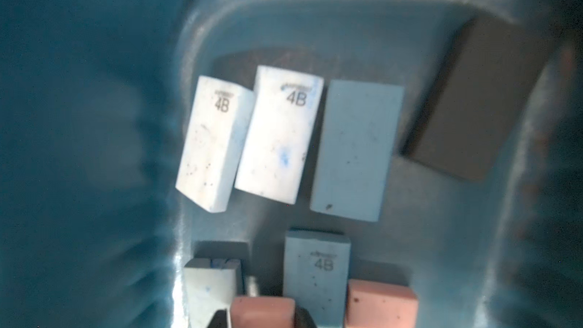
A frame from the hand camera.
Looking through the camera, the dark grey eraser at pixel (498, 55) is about 0.075 m away.
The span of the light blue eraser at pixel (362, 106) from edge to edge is 0.024 m.
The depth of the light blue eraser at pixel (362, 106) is 0.083 m.
